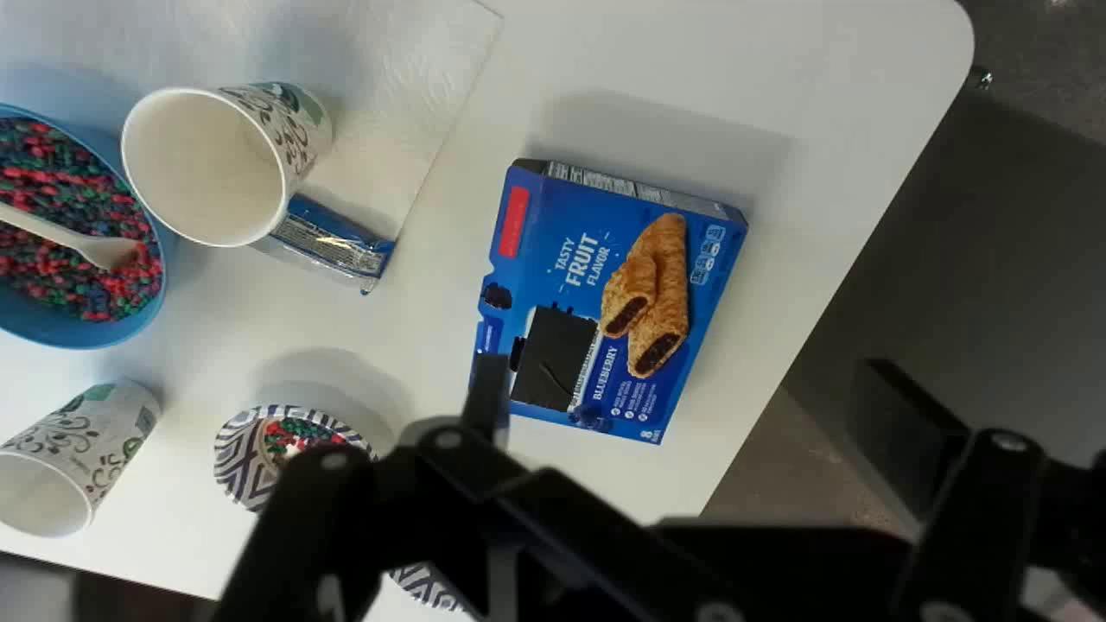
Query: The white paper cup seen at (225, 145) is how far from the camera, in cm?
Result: Maybe 41.5 cm.
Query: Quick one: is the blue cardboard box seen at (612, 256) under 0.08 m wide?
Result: No.
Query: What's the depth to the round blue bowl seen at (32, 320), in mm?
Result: That's 469 mm.
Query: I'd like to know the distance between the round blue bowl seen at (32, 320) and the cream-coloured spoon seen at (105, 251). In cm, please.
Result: roughly 8.9 cm
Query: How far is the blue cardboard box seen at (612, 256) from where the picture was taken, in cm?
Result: Roughly 43.5 cm.
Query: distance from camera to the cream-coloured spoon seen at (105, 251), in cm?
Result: About 44.6 cm.
